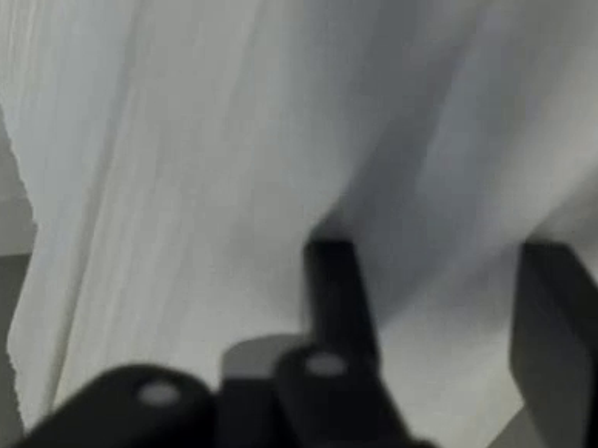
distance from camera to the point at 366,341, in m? 0.14
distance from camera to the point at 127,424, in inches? 4
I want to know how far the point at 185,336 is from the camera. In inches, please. 7
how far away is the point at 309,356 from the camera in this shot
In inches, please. 5
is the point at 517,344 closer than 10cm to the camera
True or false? False.
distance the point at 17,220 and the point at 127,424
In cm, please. 33
